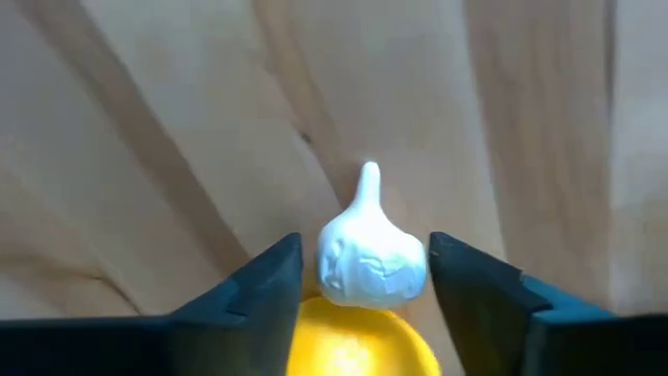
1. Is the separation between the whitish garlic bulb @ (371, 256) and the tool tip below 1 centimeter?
No
